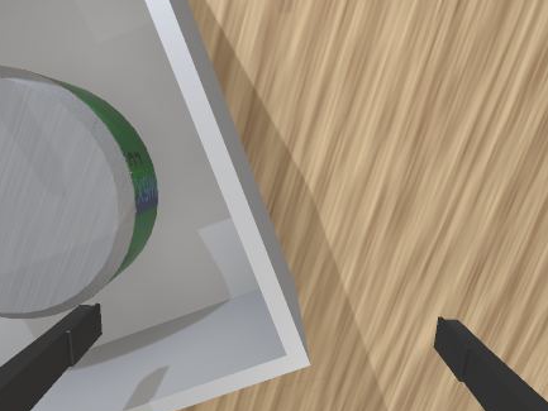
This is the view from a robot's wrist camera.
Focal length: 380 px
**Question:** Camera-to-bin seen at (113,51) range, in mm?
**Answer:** around 148 mm

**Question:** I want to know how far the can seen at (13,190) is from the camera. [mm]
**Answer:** around 121 mm

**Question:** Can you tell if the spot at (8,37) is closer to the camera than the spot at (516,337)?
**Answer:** yes

